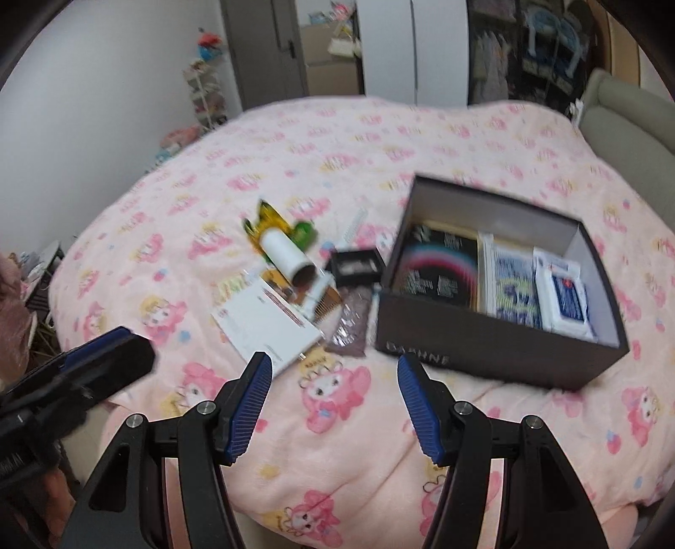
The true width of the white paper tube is 4 cm.
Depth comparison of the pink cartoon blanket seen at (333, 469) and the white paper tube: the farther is the white paper tube.
